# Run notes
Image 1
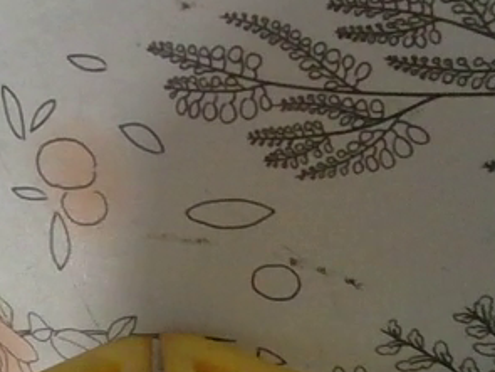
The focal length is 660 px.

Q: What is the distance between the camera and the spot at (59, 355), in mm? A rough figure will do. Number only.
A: 100
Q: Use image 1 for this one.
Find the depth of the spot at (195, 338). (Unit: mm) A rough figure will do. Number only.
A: 88
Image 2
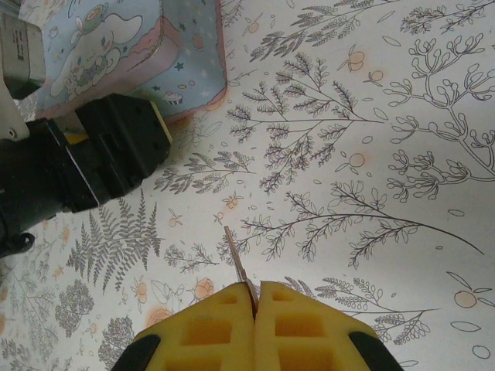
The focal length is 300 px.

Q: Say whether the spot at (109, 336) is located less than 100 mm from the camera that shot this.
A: No
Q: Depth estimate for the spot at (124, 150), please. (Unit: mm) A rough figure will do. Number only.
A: 201
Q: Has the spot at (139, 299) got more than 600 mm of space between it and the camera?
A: No
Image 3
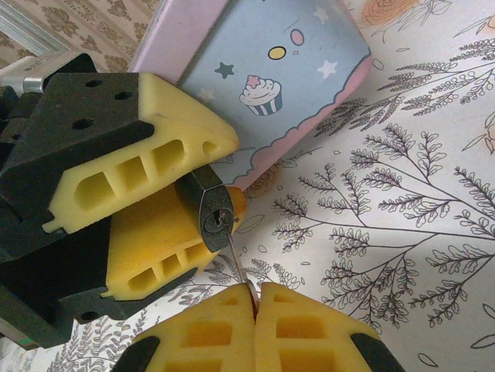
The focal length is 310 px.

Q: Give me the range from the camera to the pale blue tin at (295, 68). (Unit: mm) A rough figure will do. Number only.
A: 114
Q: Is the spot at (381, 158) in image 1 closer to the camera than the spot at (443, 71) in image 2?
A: Yes
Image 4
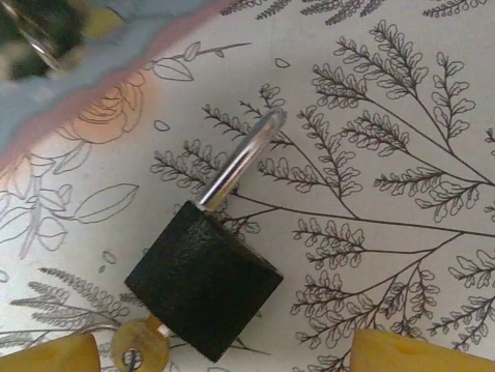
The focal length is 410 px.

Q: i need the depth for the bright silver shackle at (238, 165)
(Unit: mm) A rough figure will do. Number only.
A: 112
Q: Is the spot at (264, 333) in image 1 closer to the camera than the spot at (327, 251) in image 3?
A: Yes
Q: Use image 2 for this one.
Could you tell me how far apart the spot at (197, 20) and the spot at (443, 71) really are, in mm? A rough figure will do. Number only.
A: 179
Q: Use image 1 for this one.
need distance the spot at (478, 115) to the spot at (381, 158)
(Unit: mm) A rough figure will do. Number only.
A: 12
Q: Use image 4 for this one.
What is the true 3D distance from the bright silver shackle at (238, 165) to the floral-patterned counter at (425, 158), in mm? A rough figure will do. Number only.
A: 50
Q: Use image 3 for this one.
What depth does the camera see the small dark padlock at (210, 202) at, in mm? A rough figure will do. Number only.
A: 99
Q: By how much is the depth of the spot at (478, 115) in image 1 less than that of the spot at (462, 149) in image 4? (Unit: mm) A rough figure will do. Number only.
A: 32
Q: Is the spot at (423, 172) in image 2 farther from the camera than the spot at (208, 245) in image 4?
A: Yes
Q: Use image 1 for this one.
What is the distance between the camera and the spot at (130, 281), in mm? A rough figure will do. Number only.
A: 93
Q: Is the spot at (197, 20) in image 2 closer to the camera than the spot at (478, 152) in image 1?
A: No
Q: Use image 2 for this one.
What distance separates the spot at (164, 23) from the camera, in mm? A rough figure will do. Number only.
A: 197
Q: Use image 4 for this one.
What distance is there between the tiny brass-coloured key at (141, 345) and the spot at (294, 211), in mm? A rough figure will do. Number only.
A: 56
